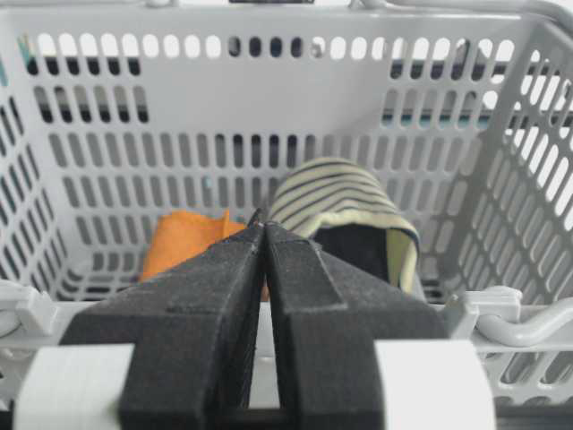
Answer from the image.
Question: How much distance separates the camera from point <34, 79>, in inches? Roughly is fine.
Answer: 18 in.

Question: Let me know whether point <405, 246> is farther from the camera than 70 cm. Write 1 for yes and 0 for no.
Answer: 0

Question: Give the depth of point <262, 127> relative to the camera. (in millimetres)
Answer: Estimated at 483 mm.

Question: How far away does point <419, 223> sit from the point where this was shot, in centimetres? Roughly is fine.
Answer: Approximately 55 cm.

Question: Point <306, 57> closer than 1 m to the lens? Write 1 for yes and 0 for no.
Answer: 1

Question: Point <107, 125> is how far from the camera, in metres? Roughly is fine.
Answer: 0.48 m.

